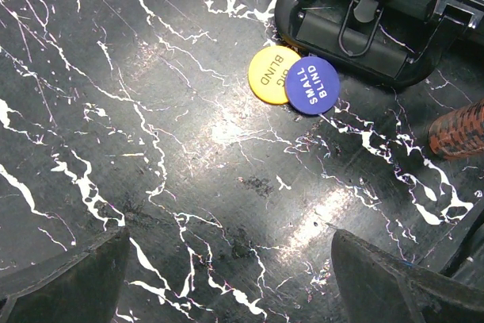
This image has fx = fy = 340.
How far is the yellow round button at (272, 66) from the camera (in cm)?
28.5
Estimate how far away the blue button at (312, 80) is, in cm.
28.1
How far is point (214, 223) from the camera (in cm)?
28.8
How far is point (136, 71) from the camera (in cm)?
28.8
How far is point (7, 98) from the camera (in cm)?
28.6
